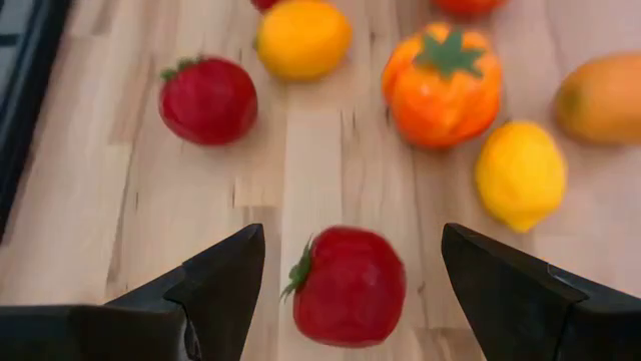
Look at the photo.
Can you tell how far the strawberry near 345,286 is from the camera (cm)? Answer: The strawberry near 345,286 sits about 16.3 cm away.
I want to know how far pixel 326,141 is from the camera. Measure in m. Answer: 0.257 m or so.
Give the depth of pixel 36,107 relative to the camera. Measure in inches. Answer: The camera is 11.4 in from pixel 36,107.
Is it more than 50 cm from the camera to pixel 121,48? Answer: No.
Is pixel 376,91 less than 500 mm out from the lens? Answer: Yes.
